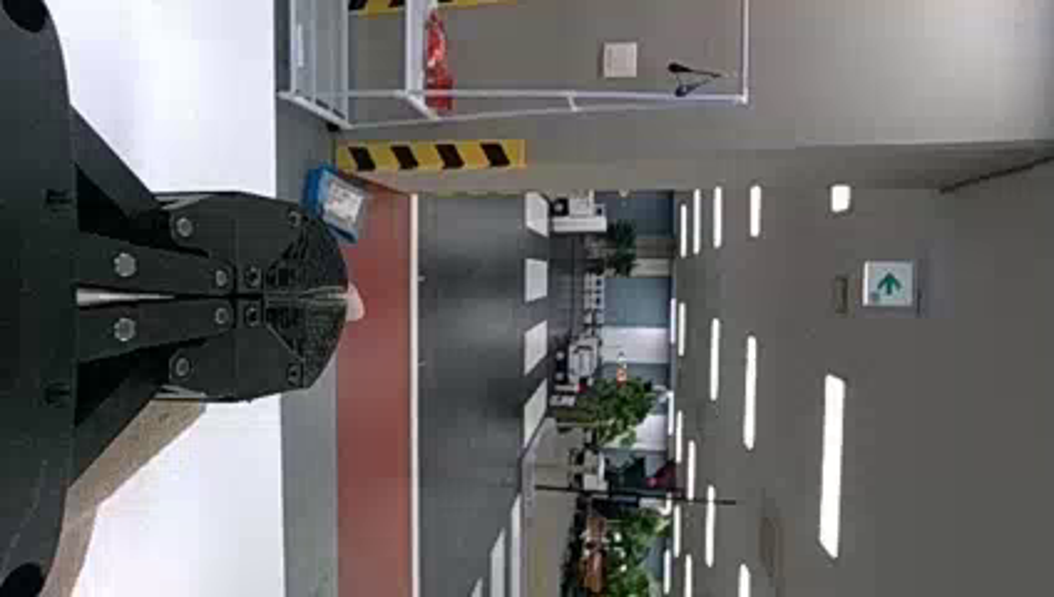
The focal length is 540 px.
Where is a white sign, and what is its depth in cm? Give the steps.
Location: (888, 274)
Edges: (888, 262), (888, 304)
Size in pixels = 304 - 262 = 42 px
Real size: about 21.3 cm
Depth = focal length * real size / size in pixels = 540 * 21.3 / 42 = 273.9 cm
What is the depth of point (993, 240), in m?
2.194
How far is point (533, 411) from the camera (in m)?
7.376
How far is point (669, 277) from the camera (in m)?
13.125
